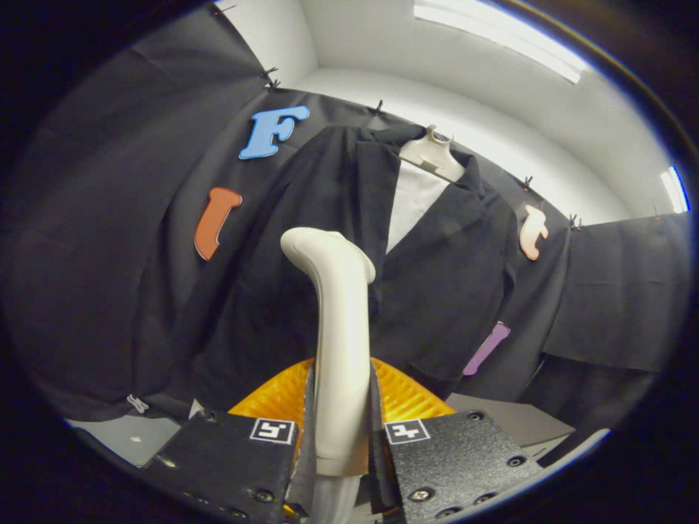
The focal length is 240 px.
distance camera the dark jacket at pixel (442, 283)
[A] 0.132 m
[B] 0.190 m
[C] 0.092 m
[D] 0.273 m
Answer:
[D] 0.273 m
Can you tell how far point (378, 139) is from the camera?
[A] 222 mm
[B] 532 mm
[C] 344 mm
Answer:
[C] 344 mm
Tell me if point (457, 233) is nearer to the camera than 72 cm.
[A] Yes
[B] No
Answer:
[A] Yes
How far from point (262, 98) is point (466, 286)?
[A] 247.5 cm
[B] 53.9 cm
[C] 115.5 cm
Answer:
[C] 115.5 cm
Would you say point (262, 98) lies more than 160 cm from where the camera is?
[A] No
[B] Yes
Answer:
[A] No
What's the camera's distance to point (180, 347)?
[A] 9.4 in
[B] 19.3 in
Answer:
[A] 9.4 in
